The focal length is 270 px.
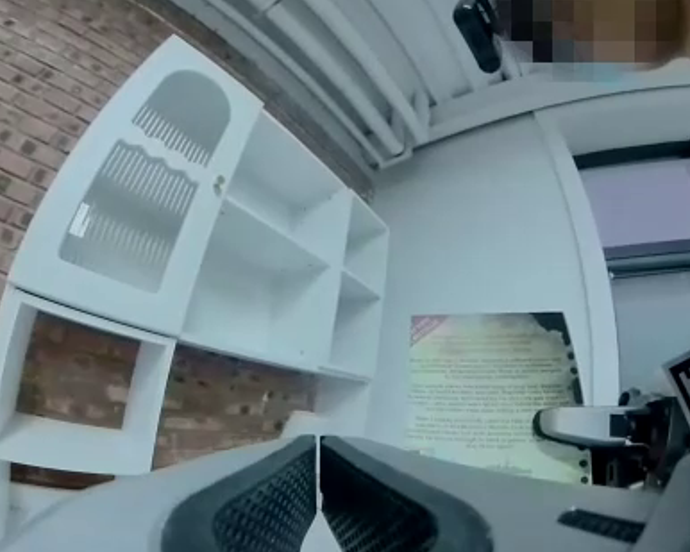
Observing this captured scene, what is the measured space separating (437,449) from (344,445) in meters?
0.173

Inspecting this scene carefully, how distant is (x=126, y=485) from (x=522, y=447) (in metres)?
0.278

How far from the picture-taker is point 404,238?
152.3 centimetres

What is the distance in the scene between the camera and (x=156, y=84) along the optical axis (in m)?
0.434

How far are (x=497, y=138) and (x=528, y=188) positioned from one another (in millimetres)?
426

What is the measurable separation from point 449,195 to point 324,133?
0.783m

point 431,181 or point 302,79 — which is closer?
point 302,79

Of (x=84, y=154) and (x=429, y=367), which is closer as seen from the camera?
(x=429, y=367)

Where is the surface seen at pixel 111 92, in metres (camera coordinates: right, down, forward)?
(-0.705, -0.609, 0.590)

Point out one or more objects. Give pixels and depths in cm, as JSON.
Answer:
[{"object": "book", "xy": [492, 397], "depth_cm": 22.6}]

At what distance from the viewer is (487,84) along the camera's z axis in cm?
142.0

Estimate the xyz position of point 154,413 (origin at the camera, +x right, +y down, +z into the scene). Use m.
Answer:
(-0.334, 0.239, 0.369)

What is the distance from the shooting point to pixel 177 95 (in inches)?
18.92

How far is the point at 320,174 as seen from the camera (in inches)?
35.92

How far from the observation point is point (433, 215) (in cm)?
147.2

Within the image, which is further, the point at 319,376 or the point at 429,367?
the point at 319,376

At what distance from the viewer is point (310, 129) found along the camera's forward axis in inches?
54.15

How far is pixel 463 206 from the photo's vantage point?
138.2 centimetres
